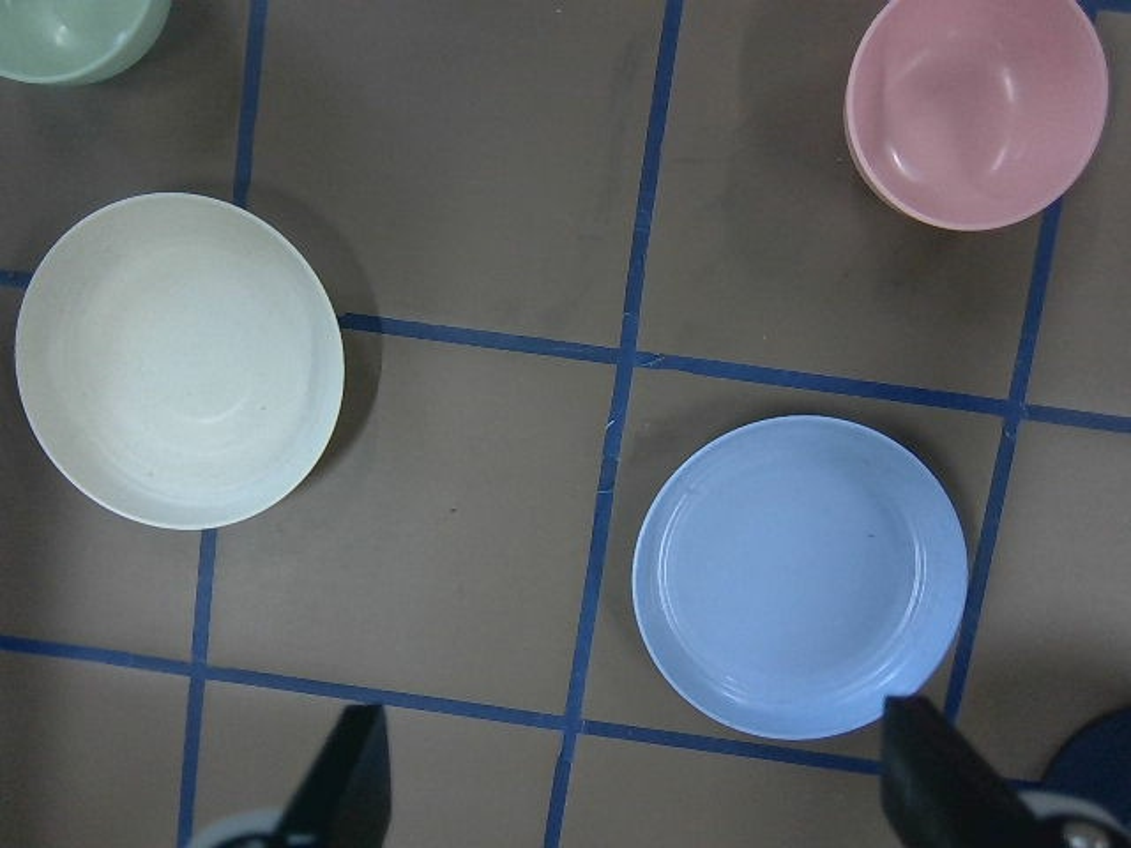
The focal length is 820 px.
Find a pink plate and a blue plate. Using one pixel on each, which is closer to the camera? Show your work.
Pink plate: pixel (976, 101), depth ≈ 46.9 cm
Blue plate: pixel (799, 569), depth ≈ 51.8 cm
Comparison: 46.9 < 51.8
Closer to the camera: pink plate
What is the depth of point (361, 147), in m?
0.498
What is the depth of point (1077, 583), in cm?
51.5
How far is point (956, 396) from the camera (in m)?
0.504
